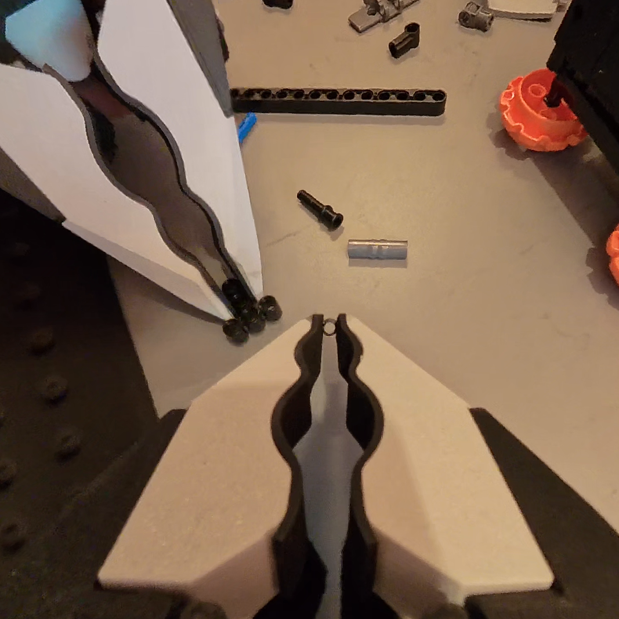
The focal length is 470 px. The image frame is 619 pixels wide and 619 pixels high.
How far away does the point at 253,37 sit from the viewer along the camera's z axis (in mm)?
270

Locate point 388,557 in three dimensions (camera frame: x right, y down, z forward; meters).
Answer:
(0.012, 0.037, 0.065)

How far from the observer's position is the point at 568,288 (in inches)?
7.03

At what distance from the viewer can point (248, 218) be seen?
0.571 feet

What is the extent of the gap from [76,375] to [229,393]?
0.337 ft

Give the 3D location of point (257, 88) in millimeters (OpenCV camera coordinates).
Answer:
(-24, -102, 241)

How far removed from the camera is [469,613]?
0.06m

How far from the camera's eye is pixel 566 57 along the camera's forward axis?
7.05 inches

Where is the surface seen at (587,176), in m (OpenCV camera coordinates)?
(0.117, -0.053, 0.200)

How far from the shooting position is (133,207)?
158mm

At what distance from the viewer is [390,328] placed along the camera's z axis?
7.20 inches

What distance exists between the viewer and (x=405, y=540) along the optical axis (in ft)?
0.21

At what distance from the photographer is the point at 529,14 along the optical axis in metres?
0.24
